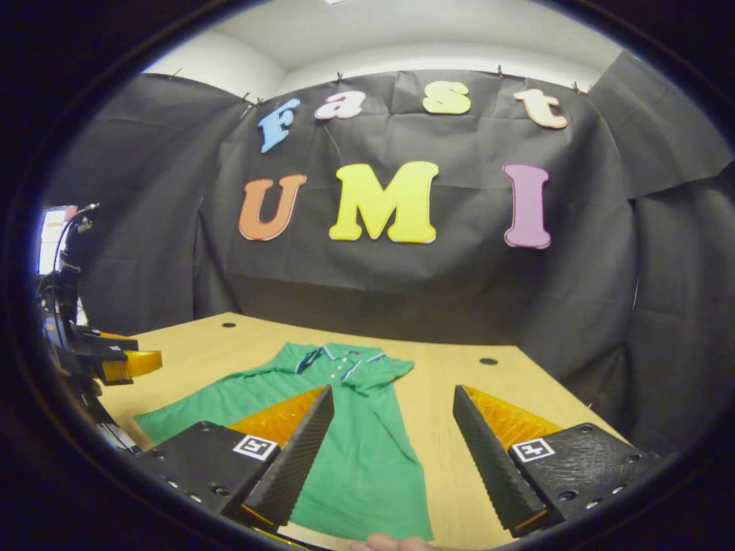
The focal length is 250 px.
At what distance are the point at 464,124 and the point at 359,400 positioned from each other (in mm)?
1018

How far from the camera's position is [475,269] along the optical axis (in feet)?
2.193

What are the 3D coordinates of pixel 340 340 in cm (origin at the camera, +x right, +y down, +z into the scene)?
(-8.9, 23.3, 75.1)

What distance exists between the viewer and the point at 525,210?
1.955ft

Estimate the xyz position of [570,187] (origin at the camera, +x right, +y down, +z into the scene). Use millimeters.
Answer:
(651, -341, 551)

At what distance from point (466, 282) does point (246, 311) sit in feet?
2.776

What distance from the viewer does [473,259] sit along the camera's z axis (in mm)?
664

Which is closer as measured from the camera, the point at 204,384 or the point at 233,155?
the point at 204,384

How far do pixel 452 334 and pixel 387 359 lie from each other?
262mm

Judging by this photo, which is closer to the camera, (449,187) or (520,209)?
(520,209)

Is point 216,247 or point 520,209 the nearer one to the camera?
point 520,209

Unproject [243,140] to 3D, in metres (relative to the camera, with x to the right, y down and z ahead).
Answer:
(-0.690, -0.810, 0.996)

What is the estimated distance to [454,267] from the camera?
0.683m

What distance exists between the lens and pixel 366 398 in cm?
42.3

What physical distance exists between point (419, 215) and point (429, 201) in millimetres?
62

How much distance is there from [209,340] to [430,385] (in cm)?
64.7

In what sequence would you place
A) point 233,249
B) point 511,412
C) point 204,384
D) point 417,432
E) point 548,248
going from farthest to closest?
point 233,249
point 548,248
point 204,384
point 417,432
point 511,412

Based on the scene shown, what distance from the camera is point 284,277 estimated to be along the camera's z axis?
2.780 ft

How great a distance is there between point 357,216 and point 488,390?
0.683m

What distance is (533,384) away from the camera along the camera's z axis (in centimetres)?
41.9

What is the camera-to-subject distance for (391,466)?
240mm

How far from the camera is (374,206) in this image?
0.773 m

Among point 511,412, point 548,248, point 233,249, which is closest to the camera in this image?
point 511,412
